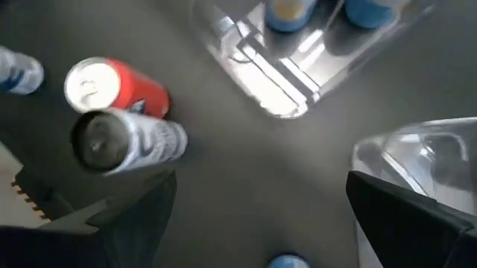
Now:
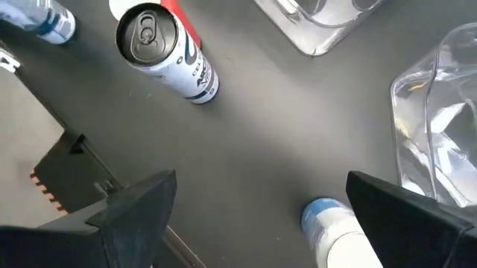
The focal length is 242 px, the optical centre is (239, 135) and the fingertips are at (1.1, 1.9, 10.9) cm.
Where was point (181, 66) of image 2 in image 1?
[138, 161]
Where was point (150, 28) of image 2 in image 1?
[103, 135]
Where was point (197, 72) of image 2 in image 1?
[157, 154]
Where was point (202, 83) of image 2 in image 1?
[166, 154]
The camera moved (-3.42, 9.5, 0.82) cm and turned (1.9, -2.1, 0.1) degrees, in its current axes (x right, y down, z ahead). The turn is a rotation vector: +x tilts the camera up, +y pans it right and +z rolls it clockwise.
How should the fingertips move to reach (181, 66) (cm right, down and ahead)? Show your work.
In image 1: (138, 161)
Lens distortion: small
With the camera's turn undone = (138, 161) rotated by (-1.9, 2.1, -0.1) degrees = (148, 169)
Shift in y = 169 - 66 = 103 px
Pixels from centre = 169 - 135 = 34 px
Depth = (focal length · move down - pixels from centre · move ahead) / shift = (242 · 9.5 - 34 · 0.82) / 103 = (2299 - 27.88) / 103 = 2271.12 / 103 = 22.0 cm
Right of the camera = (x - centre x) · depth / focal length = (181 - 239) · 22.0 / 242 = -5.3 cm
Down from the camera = (y - centre y) · depth / focal length = (66 - 135) · 22.0 / 242 = -6.3 cm
Offset = (right, down, depth) - fingertips = (-5.3, -6.3, 22.0) - (1.1, 1.9, 10.9) = (-6.4, -8.2, 11.1) cm
Is that point where the fingertips would close? no
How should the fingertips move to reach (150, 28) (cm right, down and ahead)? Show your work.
In image 1: (103, 135)
Lens distortion: small
With the camera's turn undone = (103, 135) rotated by (-1.9, 2.1, -0.1) degrees = (114, 143)
Shift in y = 143 - 28 = 115 px
Pixels from centre = 143 - 135 = 8 px
Depth = (focal length · move down - pixels from centre · move ahead) / shift = (242 · 9.5 - 8 · 0.82) / 115 = (2299 - 6.56) / 115 = 2292.44 / 115 = 19.9 cm
Right of the camera = (x - centre x) · depth / focal length = (150 - 239) · 19.9 / 242 = -7.3 cm
Down from the camera = (y - centre y) · depth / focal length = (28 - 135) · 19.9 / 242 = -8.8 cm
Offset = (right, down, depth) - fingertips = (-7.3, -8.8, 19.9) - (1.1, 1.9, 10.9) = (-8.4, -10.7, 9.0) cm
Is that point where the fingertips would close? no
